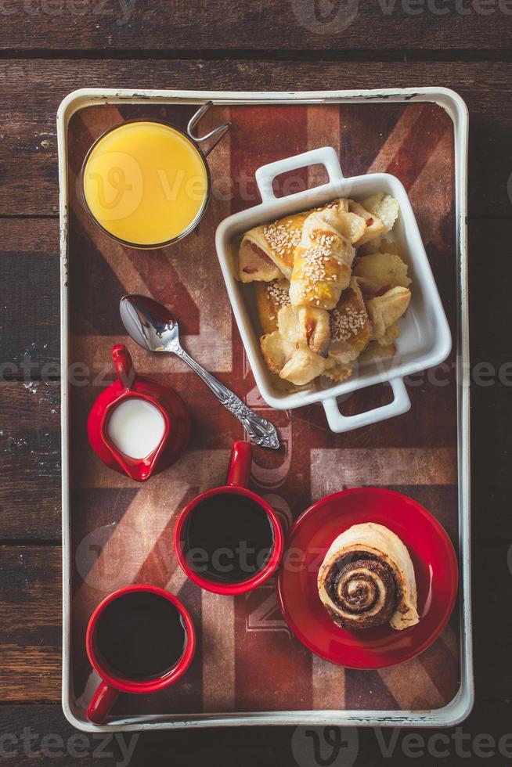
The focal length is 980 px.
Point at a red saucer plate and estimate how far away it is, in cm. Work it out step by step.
Position in the image: (315, 550)
Edges: (297, 636), (437, 520)
Span in the image = √((437 - 297)² + (636 - 520)²) = 182 px
True span ≈ 11.6 cm
Depth = focal length · true span / span in the image = 980 · 11.6 / 182 = 62.5 cm
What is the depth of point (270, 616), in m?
0.645
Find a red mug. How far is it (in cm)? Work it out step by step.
Position in the image: (239, 490)
Edges: (224, 593), (241, 441)
Span in the image = √((241 - 224)² + (593 - 441)²) = 153 px
True span ≈ 9.5 cm
Depth = focal length · true span / span in the image = 980 · 9.5 / 153 = 60.8 cm
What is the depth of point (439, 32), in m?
0.664
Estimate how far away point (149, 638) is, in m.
0.630
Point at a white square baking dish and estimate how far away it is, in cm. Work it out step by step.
Position in the image: (415, 325)
Edges: (283, 160), (394, 414)
Span in the image = √((394 - 283)² + (414 - 160)²) = 277 px
True span ≈ 17.0 cm
Depth = focal length · true span / span in the image = 980 · 17.0 / 277 = 60.1 cm
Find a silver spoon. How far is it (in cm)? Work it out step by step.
Position in the image: (167, 340)
Edges: (122, 298), (277, 447)
Span in the image = √((277 - 122)² + (447 - 298)²) = 215 px
True span ≈ 13.9 cm
Depth = focal length · true span / span in the image = 980 · 13.9 / 215 = 63.4 cm
